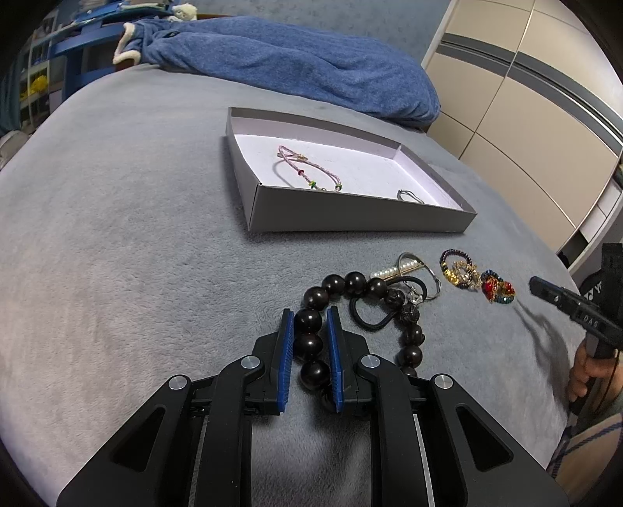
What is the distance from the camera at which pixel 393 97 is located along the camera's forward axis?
0.78 meters

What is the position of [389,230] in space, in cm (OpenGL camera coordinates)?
(7.0, 2.5, -20.9)

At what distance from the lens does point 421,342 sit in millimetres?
128

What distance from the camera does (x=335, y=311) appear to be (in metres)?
0.12

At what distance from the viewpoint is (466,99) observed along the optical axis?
3.716ft

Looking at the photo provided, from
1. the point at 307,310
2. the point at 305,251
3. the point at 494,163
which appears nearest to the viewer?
the point at 307,310

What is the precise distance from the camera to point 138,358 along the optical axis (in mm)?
80

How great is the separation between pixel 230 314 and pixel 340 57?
1.12 m

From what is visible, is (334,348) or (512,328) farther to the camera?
(512,328)

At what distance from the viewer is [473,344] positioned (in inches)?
5.87

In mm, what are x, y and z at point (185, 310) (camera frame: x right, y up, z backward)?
(-63, -26, -106)

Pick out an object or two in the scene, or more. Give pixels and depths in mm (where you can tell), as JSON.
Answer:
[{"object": "grey bed", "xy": [117, 234], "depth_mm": 117}, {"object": "small silver ring", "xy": [409, 194]}, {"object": "black hair tie", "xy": [374, 312]}, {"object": "pink bracelet", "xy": [308, 170]}, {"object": "shallow grey box", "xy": [351, 224], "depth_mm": 180}, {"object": "pearl clip", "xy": [405, 267], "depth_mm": 181}]

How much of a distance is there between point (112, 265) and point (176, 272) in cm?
4.3

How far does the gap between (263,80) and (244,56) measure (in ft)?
0.43

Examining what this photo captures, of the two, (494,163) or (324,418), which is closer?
(324,418)

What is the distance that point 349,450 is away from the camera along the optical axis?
0.08 meters

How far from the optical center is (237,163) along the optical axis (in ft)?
0.55

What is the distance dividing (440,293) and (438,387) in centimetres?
13.8
